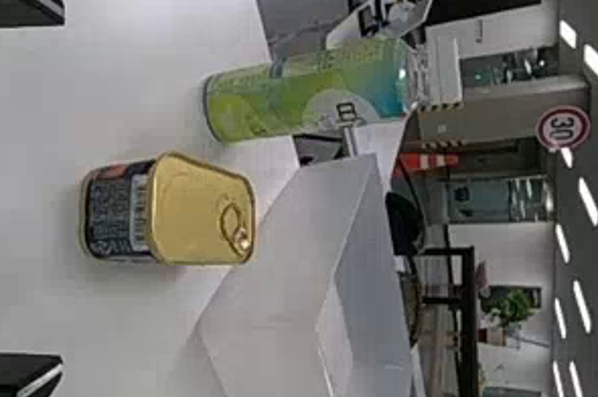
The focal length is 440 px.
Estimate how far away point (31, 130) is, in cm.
20.1
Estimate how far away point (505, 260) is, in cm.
880.1
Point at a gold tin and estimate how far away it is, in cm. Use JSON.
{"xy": [169, 205], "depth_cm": 21.5}
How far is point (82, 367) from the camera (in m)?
0.217
